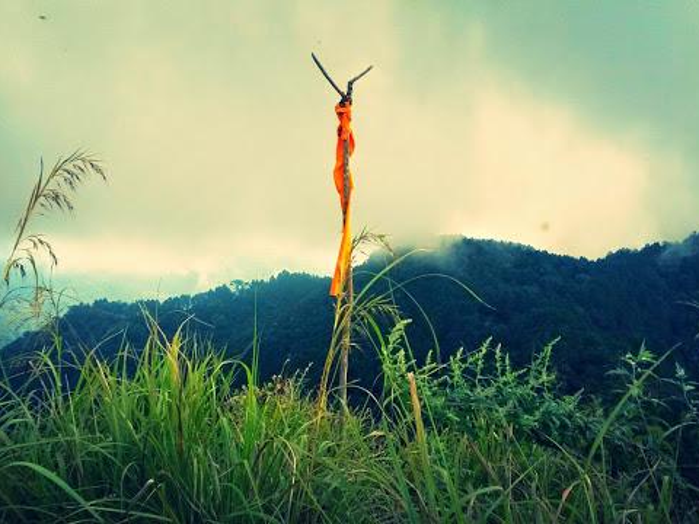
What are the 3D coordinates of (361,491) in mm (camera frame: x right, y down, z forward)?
(46, 865, 2129)

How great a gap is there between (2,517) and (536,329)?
28.3 metres

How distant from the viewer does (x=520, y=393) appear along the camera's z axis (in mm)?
4468

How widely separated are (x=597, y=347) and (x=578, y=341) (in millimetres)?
1269

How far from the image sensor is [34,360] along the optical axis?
2717mm

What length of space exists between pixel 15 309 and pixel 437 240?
2.21 metres

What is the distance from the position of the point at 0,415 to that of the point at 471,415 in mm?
3118

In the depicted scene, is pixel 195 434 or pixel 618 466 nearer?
pixel 195 434

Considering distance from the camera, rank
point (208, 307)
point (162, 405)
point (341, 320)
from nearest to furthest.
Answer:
point (162, 405) < point (341, 320) < point (208, 307)

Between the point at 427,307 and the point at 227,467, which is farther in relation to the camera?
the point at 427,307

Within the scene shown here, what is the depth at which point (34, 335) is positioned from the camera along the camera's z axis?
3075 mm

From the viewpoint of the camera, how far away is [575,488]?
7.58 ft

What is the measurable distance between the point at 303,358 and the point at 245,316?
8468mm

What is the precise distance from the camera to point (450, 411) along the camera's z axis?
14.0 feet

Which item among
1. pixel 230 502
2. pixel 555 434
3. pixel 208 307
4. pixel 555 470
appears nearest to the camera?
pixel 230 502

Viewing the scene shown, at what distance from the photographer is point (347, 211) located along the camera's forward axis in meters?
3.32

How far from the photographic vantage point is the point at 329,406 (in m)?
3.14

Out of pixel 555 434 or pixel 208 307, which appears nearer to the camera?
pixel 555 434

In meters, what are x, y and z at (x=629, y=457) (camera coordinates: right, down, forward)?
(2.17, 1.52, 4.39)

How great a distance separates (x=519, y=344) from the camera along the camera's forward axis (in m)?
28.2

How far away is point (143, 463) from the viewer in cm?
198

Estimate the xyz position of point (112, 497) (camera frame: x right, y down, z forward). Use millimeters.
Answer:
(-730, 726, 1739)

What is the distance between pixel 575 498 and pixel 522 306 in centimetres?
3075
